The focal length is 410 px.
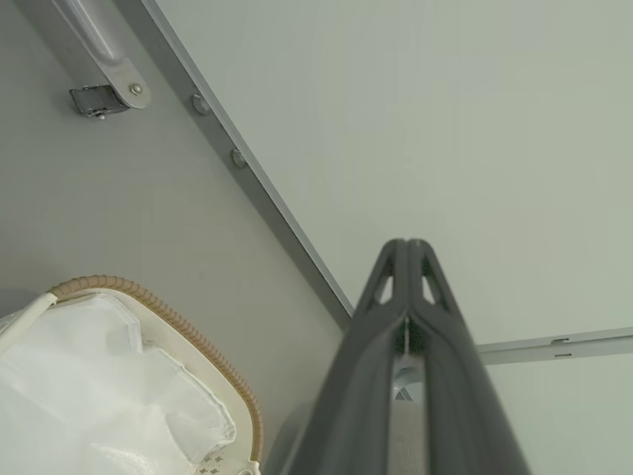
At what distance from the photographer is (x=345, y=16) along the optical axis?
1.672ft

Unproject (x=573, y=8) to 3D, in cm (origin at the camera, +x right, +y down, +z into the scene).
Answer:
(29.1, -26.3, 41.1)

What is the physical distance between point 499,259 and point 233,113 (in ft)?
1.62

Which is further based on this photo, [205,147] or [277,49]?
[205,147]

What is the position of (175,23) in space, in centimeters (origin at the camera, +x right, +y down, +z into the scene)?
(-19.1, -29.4, 59.1)

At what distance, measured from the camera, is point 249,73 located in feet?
1.97

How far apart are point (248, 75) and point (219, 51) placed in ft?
0.15

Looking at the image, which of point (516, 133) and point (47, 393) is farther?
point (516, 133)

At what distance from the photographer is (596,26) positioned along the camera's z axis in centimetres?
41.1

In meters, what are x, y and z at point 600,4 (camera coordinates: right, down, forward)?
(0.316, -0.264, 0.398)

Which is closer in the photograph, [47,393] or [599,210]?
[47,393]

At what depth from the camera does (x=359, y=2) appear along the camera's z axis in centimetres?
49.4

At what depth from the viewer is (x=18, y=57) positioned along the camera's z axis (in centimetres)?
50.9

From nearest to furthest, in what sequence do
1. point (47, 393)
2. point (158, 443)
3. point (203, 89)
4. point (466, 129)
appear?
point (47, 393) → point (158, 443) → point (466, 129) → point (203, 89)

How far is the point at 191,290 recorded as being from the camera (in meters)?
0.64

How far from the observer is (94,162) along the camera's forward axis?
1.839ft

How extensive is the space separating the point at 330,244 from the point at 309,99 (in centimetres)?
27.0

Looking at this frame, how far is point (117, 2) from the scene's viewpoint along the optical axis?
62.8 cm

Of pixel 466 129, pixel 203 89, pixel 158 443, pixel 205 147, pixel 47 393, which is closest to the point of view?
pixel 47 393

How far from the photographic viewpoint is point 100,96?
54.8 centimetres

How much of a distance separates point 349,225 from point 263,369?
28.3 cm

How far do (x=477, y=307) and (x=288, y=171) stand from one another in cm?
43.2

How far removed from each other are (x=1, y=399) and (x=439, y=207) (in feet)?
1.81
